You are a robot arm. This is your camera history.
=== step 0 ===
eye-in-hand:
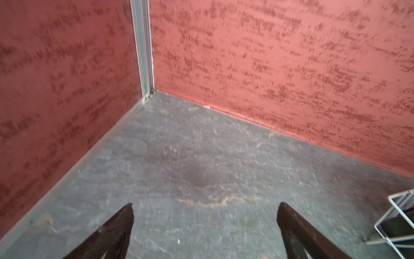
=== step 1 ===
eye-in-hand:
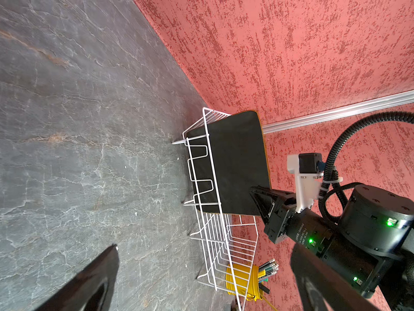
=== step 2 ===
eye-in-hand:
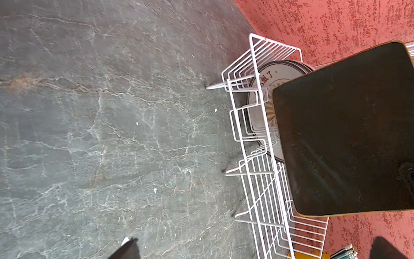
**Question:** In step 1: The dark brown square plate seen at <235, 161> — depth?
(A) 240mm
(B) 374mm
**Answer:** B

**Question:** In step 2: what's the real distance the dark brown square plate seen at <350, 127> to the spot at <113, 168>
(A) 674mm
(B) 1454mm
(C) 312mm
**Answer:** C

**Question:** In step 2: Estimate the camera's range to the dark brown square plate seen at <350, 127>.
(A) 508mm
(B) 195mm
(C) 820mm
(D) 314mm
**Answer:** D

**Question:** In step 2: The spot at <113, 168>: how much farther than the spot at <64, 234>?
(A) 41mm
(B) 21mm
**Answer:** A

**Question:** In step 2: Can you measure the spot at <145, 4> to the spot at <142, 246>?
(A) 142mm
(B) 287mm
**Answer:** B

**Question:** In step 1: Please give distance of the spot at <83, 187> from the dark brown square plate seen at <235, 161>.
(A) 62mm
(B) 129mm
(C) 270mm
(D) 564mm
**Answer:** C

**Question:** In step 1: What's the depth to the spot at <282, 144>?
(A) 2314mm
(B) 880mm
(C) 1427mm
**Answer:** B

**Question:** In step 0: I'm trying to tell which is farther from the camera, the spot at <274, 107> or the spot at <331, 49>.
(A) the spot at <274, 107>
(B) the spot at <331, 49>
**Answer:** A

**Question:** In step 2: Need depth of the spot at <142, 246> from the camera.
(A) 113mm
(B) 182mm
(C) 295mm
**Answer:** C

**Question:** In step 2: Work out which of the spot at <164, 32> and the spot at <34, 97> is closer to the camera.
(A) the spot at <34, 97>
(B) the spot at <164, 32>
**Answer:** A

